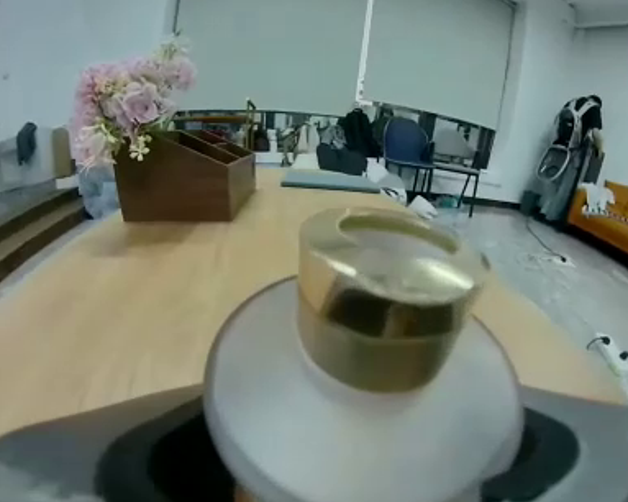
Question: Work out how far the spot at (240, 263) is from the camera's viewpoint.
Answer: 22.0 centimeters

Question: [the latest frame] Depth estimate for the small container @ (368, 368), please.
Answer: 6.3 centimeters

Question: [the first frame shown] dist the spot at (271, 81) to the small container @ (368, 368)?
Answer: 235.2 centimeters

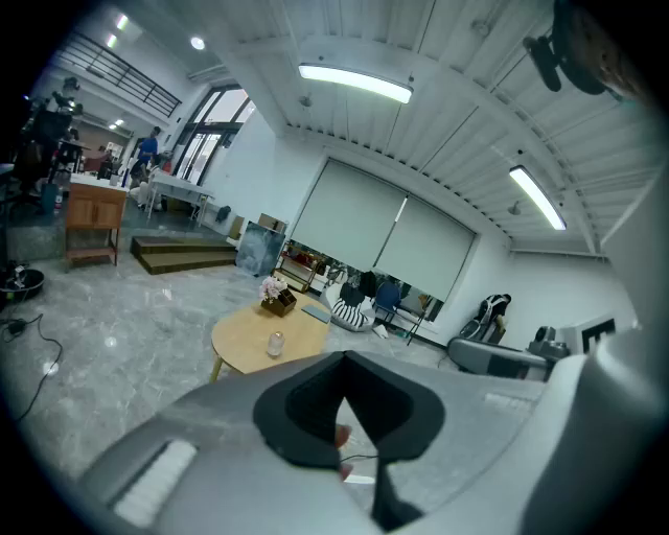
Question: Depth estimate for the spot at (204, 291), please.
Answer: 135.5 centimeters

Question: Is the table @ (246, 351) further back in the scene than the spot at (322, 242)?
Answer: no

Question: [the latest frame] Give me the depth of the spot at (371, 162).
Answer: 236.5 centimeters

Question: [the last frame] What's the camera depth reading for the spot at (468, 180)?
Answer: 177.2 centimeters

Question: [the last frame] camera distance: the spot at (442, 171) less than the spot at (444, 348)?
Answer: yes

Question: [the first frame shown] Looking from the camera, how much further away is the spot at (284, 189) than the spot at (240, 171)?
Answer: 15.0 centimeters

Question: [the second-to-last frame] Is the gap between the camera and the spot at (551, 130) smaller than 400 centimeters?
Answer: yes

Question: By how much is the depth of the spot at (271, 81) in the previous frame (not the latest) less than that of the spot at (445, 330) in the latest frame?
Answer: 73.0 centimeters

